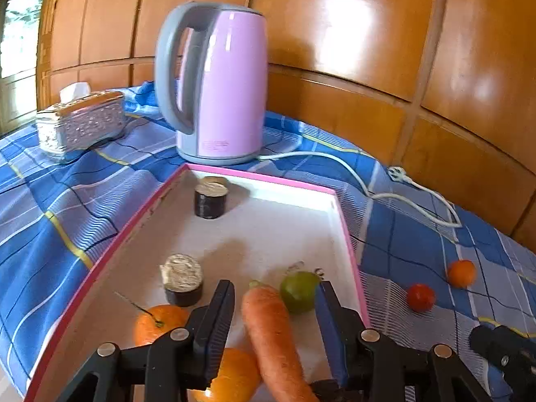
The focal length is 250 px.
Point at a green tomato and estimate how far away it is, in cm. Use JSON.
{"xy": [296, 287], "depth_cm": 16.9}
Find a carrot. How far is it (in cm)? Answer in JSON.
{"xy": [265, 314], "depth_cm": 14.0}
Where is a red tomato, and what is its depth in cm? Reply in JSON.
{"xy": [421, 298], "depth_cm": 19.9}
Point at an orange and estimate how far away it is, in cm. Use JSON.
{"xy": [238, 379], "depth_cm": 10.5}
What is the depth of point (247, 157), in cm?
37.7
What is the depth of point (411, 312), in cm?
20.4
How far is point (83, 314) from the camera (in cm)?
12.2
